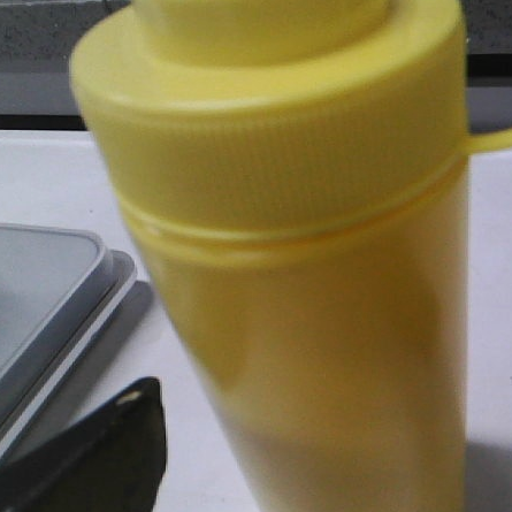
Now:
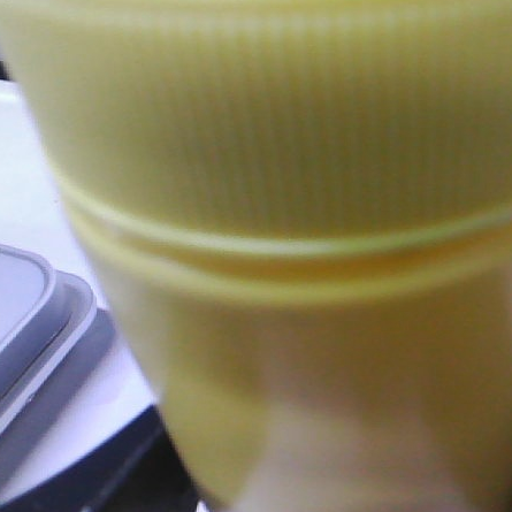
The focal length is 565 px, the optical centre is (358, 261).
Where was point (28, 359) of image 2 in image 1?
[89, 307]
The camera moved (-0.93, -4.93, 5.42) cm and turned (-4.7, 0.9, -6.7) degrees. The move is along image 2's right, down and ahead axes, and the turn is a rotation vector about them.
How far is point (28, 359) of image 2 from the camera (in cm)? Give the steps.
In image 1: (89, 307)
Lens distortion: small
Corrected for the turn = (89, 307) rotated by (4.7, -0.9, 6.7) degrees = (77, 228)
Disparity in y = 228 - 359 = -131 px
Pixels from centre = 228 - 261 = -33 px
Depth = (focal length × move down - pixels from centre × move ahead) / disparity = (565 × (-4.93) - (-33) × 5.42) / (-131) = (-2785.45 - (-178.86)) / (-131) = -2606.59 / (-131) = 19.9 cm
